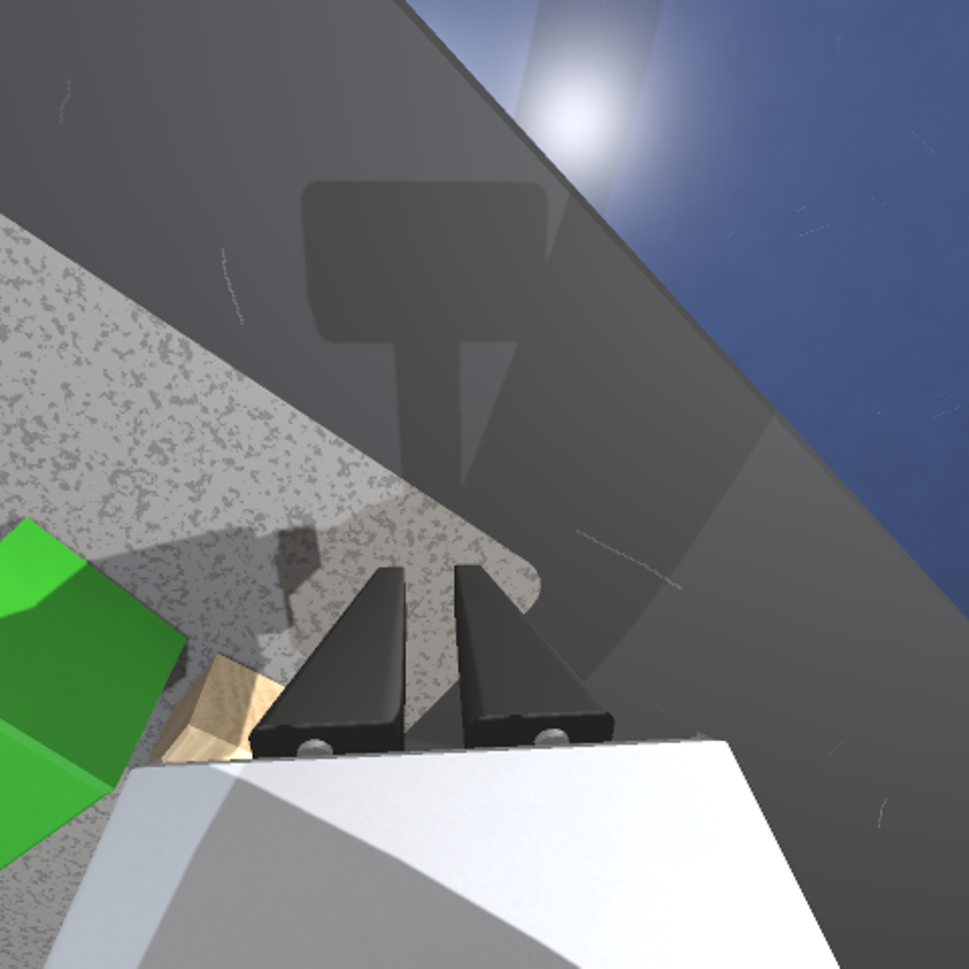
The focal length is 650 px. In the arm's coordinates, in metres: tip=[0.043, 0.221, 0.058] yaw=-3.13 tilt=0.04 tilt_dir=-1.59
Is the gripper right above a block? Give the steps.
Block: pixel (217, 715)
Spot straight below the gripper: (426, 487)
Offset right in the image ≈ -0.064 m
Offset up in the image ≈ -0.060 m
Image right, in the arm's axes = (cos(yaw), sin(yaw)) = (cos(-3.13), sin(-3.13)) = (-1.000, -0.012)
Image up, in the arm's axes = (-sin(yaw), cos(yaw)) = (0.012, -1.000)
Move = offset right * image right + offset up * image up = -0.064 * (-1.000, -0.012) + (-0.060) * (0.012, -1.000) = (0.063, 0.061) m
New position = tip + move = (0.043, 0.221) + (0.063, 0.061) = (0.106, 0.282) m
Distance to move = sqrt(0.063^2 + 0.061^2) = 0.088 m
Lined up (within 0.02 m)? 0.088 >= 0.02, so no
